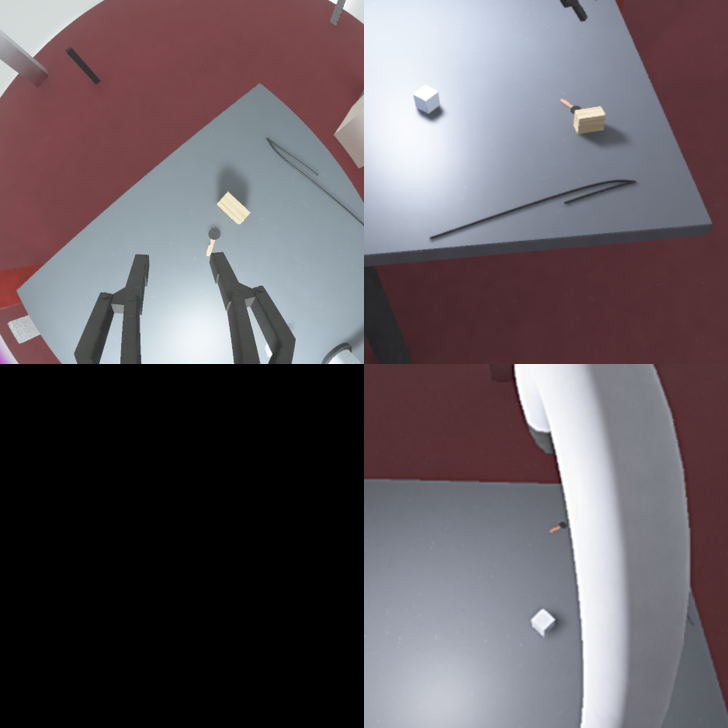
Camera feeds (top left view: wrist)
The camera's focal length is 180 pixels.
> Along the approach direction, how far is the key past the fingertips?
16.2 cm
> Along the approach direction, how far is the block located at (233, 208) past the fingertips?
14.9 cm
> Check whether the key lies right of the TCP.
Yes
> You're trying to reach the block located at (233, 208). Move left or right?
Right
